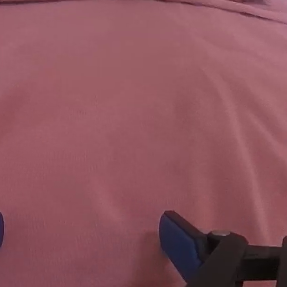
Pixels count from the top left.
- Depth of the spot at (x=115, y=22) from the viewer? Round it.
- Approx. 28 cm.
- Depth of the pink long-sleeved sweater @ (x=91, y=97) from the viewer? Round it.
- Approx. 22 cm.
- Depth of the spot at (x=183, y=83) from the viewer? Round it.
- Approx. 24 cm.
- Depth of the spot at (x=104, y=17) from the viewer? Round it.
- Approx. 28 cm.
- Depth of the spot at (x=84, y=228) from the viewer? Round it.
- Approx. 16 cm.
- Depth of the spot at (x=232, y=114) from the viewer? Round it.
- Approx. 23 cm.
